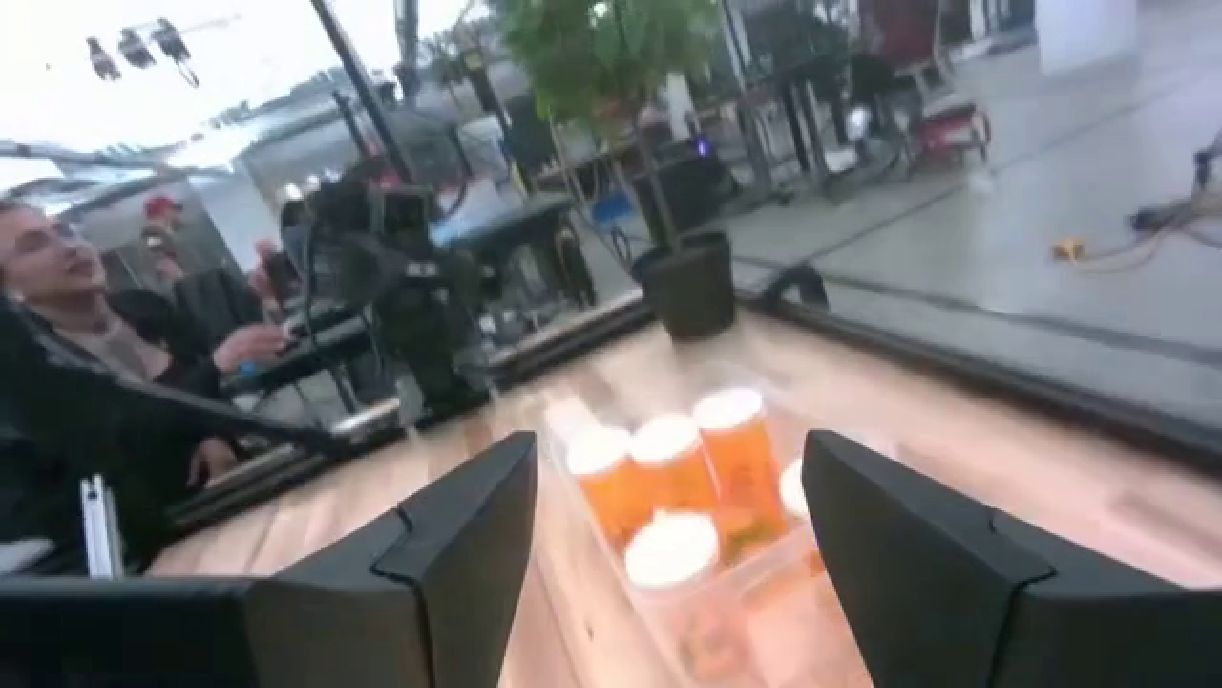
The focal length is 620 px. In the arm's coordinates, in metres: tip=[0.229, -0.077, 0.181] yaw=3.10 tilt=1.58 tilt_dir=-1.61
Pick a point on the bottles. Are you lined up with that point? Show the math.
Bottles: pixel (669, 476)
Going straight down, the gripper lands: below the image
Gap right in the image ≈ -0.024 m
Gap up in the image ≈ 0.230 m
Image right, in the arm's axes = (cos(yaw), sin(yaw)) = (cos(3.10), sin(3.10)) = (-0.999, 0.042)
Image up, in the arm's axes = (-sin(yaw), cos(yaw)) = (-0.042, -0.999)
Move = gap right × image right + gap up × image up = -0.024 × (-0.999, 0.042) + 0.230 × (-0.042, -0.999) = (0.014, -0.231) m
New position = tip + move = (0.229, -0.077) + (0.014, -0.231) = (0.243, -0.308) m
Length of the move = √(0.014² + (-0.231)²) = 0.231 m
Lined up (within 0.02 m)? 0.231 ≥ 0.02, so no
